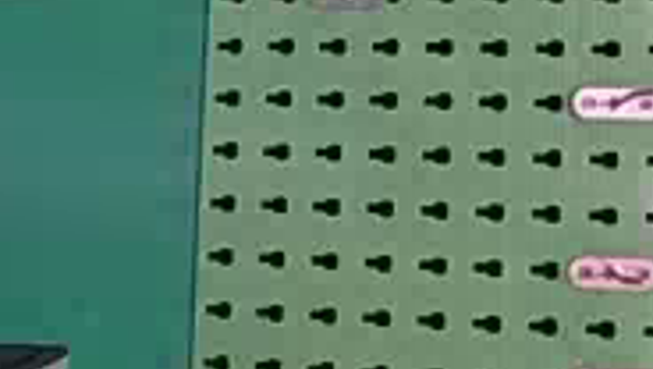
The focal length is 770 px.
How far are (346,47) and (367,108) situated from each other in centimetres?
7.0

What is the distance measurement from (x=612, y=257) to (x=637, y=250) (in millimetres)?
24

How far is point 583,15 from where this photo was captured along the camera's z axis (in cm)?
72.4

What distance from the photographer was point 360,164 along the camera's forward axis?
2.493 feet

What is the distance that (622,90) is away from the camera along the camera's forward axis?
71.4 cm

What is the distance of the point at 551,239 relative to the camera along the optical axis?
2.362 feet

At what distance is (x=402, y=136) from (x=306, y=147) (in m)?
0.097

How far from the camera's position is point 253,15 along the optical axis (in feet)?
2.606

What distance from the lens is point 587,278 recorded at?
71.3 cm

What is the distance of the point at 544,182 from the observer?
724 mm

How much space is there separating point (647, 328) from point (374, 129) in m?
0.333

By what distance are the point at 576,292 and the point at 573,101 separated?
18.4 cm

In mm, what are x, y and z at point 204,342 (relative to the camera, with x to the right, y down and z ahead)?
(-120, 157, 784)

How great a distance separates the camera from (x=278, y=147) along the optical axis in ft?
2.600

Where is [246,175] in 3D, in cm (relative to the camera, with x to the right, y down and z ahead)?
(-7.8, -0.9, 78.1)

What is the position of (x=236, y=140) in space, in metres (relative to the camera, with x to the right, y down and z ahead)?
(-0.089, -0.045, 0.787)

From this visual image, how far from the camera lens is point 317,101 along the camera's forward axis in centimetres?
78.6

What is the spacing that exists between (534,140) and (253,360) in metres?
0.351
